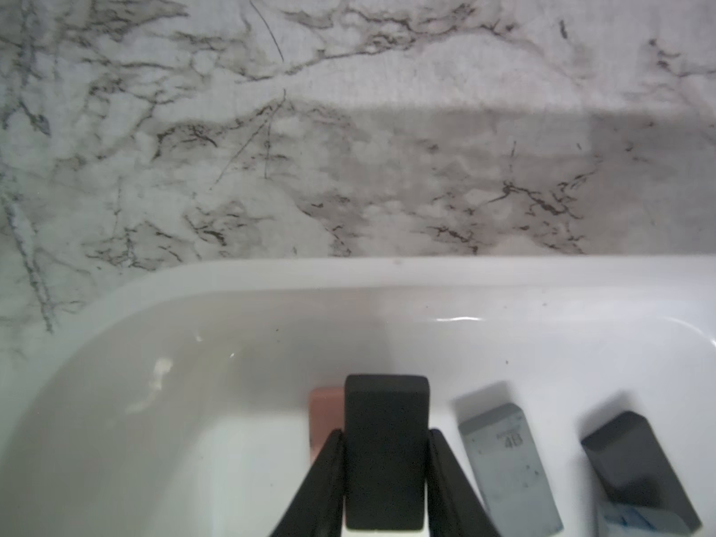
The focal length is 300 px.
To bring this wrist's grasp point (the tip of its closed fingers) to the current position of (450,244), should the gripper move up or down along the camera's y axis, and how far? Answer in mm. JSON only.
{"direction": "up", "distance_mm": 61}

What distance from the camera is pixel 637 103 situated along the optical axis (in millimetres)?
116

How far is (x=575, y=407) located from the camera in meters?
0.109

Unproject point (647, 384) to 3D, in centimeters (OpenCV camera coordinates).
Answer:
(11.3, 4.2, 10.8)

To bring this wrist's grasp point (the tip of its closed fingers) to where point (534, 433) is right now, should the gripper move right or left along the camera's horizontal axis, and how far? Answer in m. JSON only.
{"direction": "right", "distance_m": 0.060}

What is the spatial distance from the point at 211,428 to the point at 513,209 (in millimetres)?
138

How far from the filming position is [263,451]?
113mm

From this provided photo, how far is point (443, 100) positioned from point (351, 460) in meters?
0.123

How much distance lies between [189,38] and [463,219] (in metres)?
0.126

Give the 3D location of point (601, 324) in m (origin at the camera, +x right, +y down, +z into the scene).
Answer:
(0.092, 0.020, 0.107)

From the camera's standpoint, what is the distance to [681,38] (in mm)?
116

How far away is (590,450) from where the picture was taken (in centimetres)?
10.5

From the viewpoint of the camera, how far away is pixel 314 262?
10.9cm

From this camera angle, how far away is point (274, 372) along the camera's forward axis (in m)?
0.113

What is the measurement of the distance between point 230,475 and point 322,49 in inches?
6.11

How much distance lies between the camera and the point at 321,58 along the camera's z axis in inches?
4.78

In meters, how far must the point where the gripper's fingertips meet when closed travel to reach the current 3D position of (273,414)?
0.043

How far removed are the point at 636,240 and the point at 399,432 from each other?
0.117 m

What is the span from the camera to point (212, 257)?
120mm

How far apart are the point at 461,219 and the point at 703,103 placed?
11.1 centimetres

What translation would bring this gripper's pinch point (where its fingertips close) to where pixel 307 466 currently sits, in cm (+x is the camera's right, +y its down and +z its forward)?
(-2.6, 1.7, 1.8)

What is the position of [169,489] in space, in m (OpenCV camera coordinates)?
(-0.070, 0.077, 0.117)
